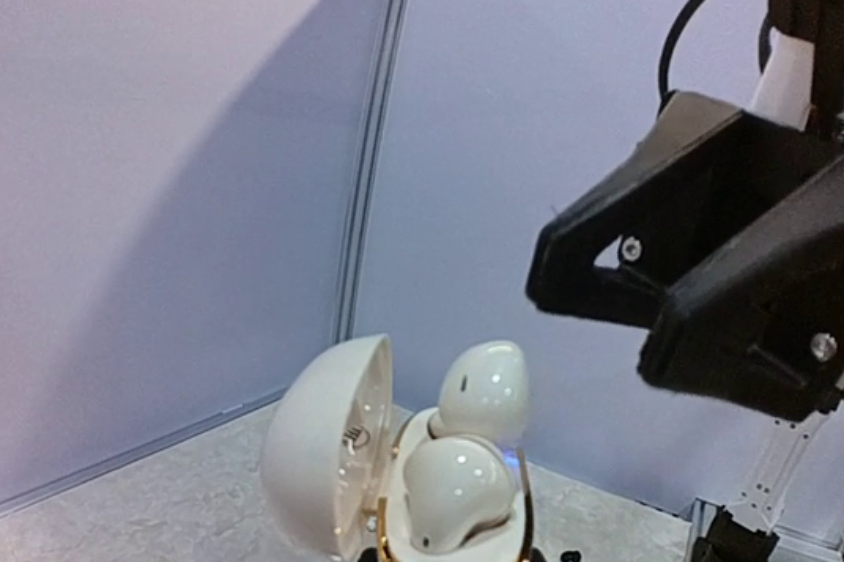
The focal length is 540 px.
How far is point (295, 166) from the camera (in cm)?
82.8
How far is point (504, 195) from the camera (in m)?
0.871
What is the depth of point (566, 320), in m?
0.855
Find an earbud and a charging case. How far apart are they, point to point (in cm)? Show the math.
Earbud: at (459, 480), depth: about 6.8 cm
Charging case: at (336, 452), depth: about 7.4 cm
Gap across the image: about 1.8 cm
Depth gap = 7.4 - 6.8 = 0.6 cm
Straight-line distance = sqrt(gap across the image^2 + depth gap^2) = sqrt(1.8^2 + 0.6^2) = 1.9 cm
